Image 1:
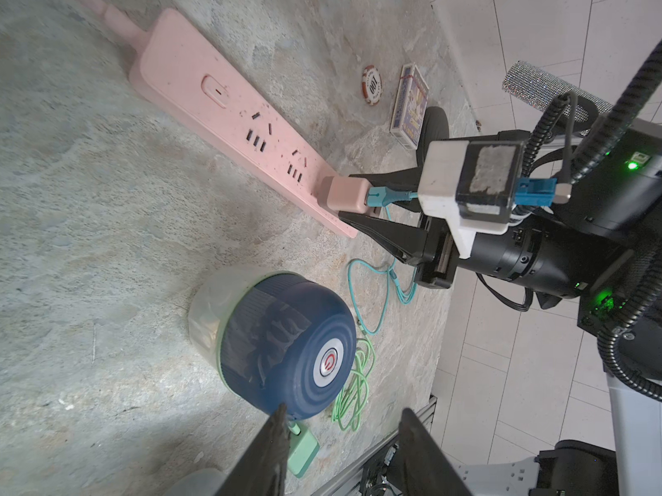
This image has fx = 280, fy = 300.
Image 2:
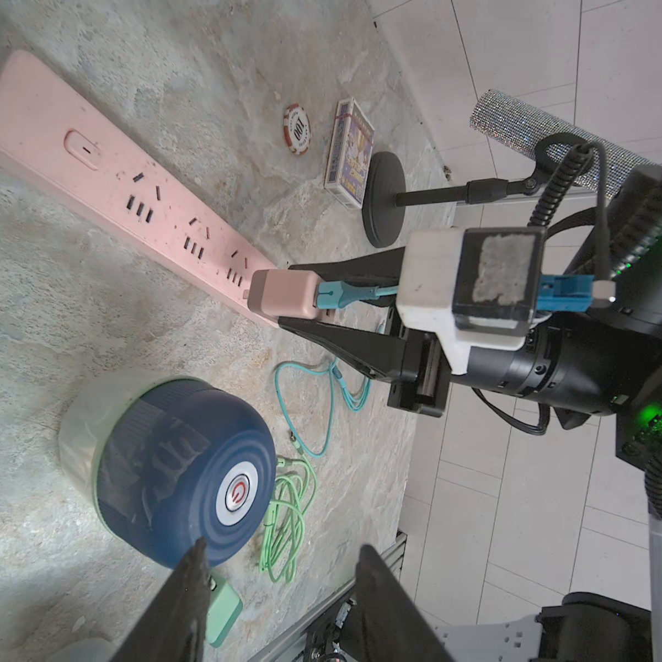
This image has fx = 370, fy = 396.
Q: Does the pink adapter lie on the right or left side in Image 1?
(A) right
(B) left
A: B
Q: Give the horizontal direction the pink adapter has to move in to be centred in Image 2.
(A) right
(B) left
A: A
